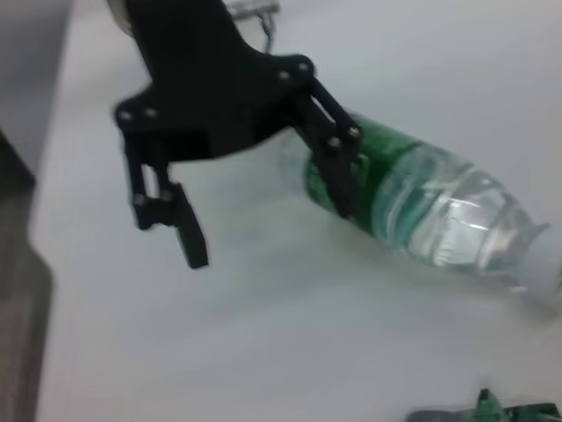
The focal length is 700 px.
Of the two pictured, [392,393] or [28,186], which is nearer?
[392,393]

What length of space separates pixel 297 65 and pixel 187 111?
0.056 m

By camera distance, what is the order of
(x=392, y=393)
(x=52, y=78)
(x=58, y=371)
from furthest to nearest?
(x=52, y=78)
(x=58, y=371)
(x=392, y=393)

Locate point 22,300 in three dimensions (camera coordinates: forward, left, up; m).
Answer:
(1.540, 0.549, -0.191)

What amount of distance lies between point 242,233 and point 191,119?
0.460ft

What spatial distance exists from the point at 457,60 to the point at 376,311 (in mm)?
224

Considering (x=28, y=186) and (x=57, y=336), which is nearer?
(x=57, y=336)

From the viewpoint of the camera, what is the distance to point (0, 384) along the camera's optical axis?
1.395 metres

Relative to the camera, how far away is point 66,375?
1.279 feet

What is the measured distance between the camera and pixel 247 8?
625mm

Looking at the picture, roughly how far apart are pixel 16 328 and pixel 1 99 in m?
0.729

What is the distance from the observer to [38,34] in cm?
83.5

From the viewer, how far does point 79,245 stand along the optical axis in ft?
1.523

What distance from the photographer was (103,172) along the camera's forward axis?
1.687 ft

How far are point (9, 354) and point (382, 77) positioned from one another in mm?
1176

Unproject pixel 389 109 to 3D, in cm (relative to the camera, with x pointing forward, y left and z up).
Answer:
(48.4, -7.6, 7.1)

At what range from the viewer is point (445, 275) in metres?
0.375

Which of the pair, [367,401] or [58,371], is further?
[58,371]

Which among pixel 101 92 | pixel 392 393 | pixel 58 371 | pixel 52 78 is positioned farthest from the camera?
pixel 52 78

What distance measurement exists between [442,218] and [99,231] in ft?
0.772

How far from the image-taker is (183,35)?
0.333 metres

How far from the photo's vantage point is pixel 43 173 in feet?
1.741

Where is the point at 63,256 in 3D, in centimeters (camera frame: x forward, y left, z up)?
(46.0, 13.9, -2.9)
